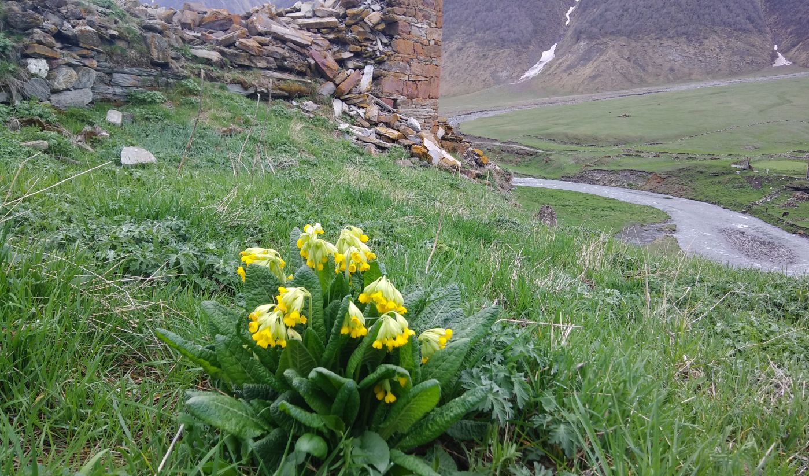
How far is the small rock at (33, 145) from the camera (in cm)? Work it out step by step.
Endpoints: (20, 144), (48, 144)
True size ≈ 35.9 cm
Size in pixels = 48 - 20 = 28 px
Focal length ≈ 430 px
Distance = focal length · true size / size in pixels = 430 · 35.9 / 28 = 551.3 cm
